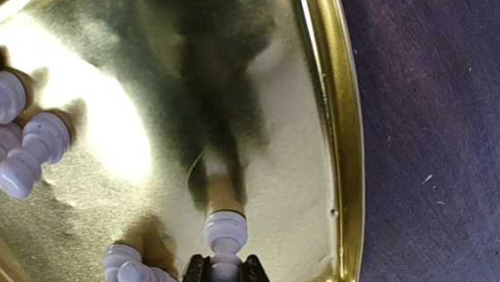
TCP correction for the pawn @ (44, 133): Left: 53 mm / up: 48 mm.
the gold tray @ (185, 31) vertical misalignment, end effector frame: Up: 73 mm.
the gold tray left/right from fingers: Left: 11 mm.
